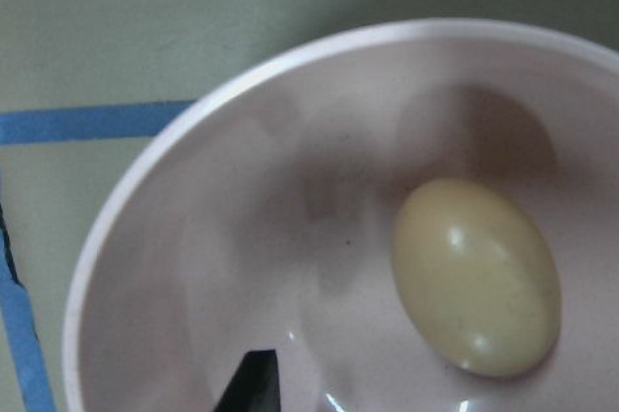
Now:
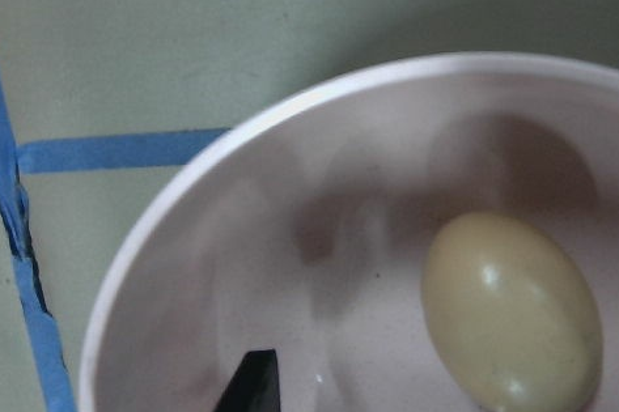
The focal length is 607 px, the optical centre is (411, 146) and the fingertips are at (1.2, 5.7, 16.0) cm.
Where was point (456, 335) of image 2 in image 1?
[424, 294]
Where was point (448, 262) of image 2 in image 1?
[416, 225]
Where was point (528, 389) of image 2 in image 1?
[491, 342]
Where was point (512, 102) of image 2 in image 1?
[478, 71]
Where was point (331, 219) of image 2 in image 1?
[305, 189]
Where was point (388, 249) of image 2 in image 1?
[360, 217]
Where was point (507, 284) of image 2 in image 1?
[471, 244]
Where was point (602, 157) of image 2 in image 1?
[563, 128]
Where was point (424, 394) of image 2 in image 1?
[394, 355]
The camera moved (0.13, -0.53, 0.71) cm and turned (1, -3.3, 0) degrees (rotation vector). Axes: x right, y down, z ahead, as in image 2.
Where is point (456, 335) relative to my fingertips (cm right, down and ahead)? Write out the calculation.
In image 1: (424, 294)
Lens distortion: small
Without the rotation = (424, 294) rotated by (-1, 3.3, 0) degrees = (459, 306)
Shift in y = 306 - 335 = -29 px
Pixels from centre = 306 - 146 = 160 px
Depth = (focal length * move down - pixels from centre * move ahead) / shift = (607 * (-0.53) - 160 * 0.71) / (-29) = (-321.71 - 113.6) / (-29) = -435.31 / (-29) = 15.0 cm
Right of the camera = (x - centre x) * depth / focal length = (456 - 411) * 15.0 / 607 = 1.1 cm
Down from the camera = (y - centre y) * depth / focal length = (335 - 146) * 15.0 / 607 = 4.7 cm
From the fingertips = (right, down, depth) - fingertips = (1.1, 4.7, 15.0) - (1.2, 5.7, 16.0) = (-0.1, -1.0, -1.0) cm
If I closed now, would that point be between the fingertips? maybe
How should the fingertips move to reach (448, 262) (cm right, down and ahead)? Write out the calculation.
In image 1: (416, 225)
Lens distortion: small
Without the rotation = (416, 225) rotated by (-1, 3.3, 0) degrees = (451, 236)
Shift in y = 236 - 262 = -26 px
Pixels from centre = 236 - 146 = 90 px
Depth = (focal length * move down - pixels from centre * move ahead) / shift = (607 * (-0.53) - 90 * 0.71) / (-26) = (-321.71 - 63.9) / (-26) = -385.61 / (-26) = 14.8 cm
Right of the camera = (x - centre x) * depth / focal length = (448 - 411) * 14.8 / 607 = 0.9 cm
Down from the camera = (y - centre y) * depth / focal length = (262 - 146) * 14.8 / 607 = 2.8 cm
From the fingertips = (right, down, depth) - fingertips = (0.9, 2.8, 14.8) - (1.2, 5.7, 16.0) = (-0.3, -2.9, -1.2) cm
If I closed now, would that point be between the fingertips? no
